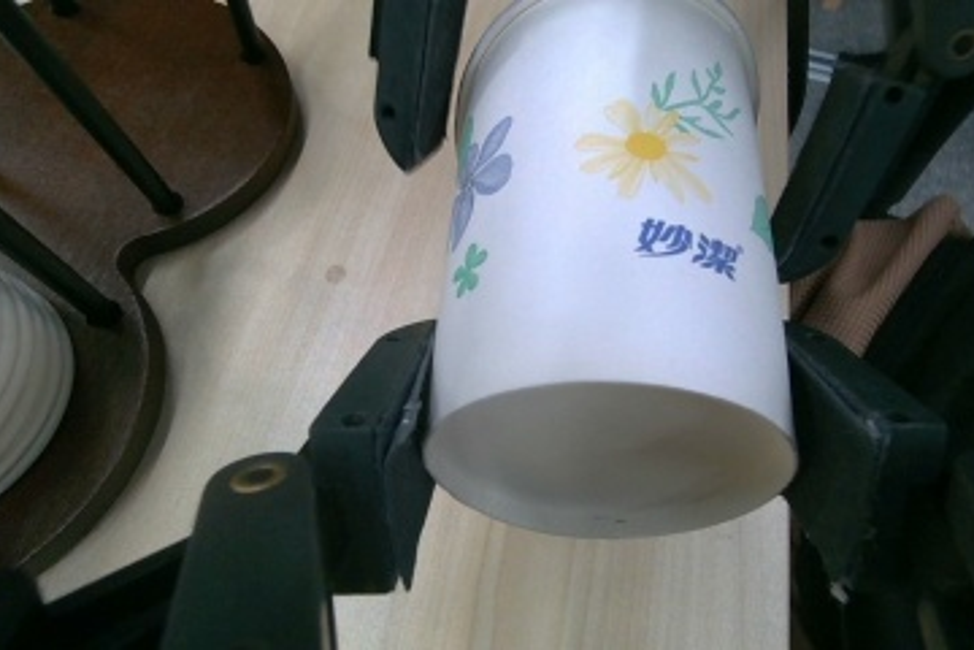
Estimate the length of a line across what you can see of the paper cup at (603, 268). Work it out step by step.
True span ≈ 4.3 cm
Edge pixels: (450, 268), (775, 268)
Span in the image = 775 − 450 = 325 px
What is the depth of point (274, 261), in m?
0.184
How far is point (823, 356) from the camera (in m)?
0.075
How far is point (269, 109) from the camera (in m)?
0.195
